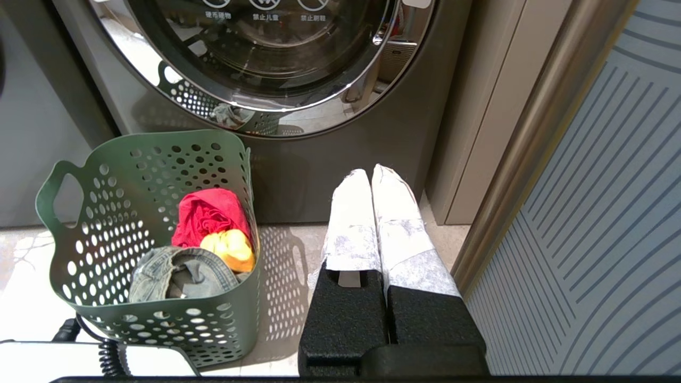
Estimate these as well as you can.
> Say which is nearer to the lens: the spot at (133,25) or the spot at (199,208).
spot at (133,25)
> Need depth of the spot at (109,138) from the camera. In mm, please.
724
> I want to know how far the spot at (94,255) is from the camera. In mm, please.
538
